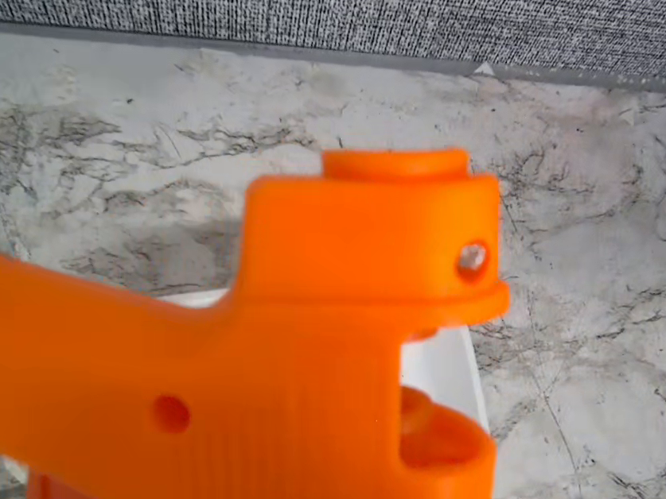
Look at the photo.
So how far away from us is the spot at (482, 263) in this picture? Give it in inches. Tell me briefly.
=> The spot at (482, 263) is at a depth of 2.4 in.
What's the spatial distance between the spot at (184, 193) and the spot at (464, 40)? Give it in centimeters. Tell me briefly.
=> Measured point to point, the spot at (184, 193) and the spot at (464, 40) are 27.3 cm apart.
